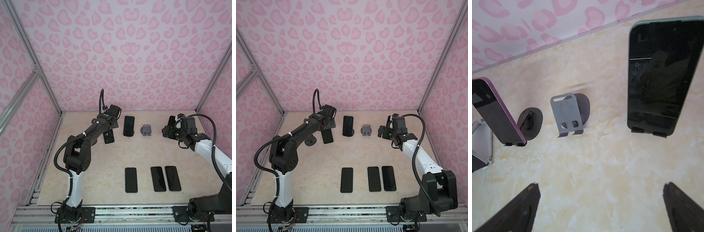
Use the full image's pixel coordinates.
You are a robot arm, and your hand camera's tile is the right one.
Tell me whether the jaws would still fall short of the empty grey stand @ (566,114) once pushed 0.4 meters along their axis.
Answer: no
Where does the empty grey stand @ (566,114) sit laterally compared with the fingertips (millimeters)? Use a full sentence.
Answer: The side offset from the fingertips to the empty grey stand @ (566,114) works out to 69 millimeters to the left.
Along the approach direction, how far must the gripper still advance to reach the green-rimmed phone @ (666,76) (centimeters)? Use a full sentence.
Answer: Ignoring sideways offset, the green-rimmed phone @ (666,76) is ahead of the fingertips along the approach axis by 8.9 centimeters.
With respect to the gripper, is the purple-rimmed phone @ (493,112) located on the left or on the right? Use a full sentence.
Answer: Relative to my fingers, the purple-rimmed phone @ (493,112) is on my left.
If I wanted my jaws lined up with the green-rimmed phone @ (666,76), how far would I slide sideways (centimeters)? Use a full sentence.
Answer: The left/right displacement of the green-rimmed phone @ (666,76) relative to the tool tip is 7.8 centimeters to the right.
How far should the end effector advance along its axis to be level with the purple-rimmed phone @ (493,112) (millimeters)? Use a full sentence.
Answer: Ignoring sideways offset, the purple-rimmed phone @ (493,112) is ahead of the fingertips along the approach axis by 172 millimeters.
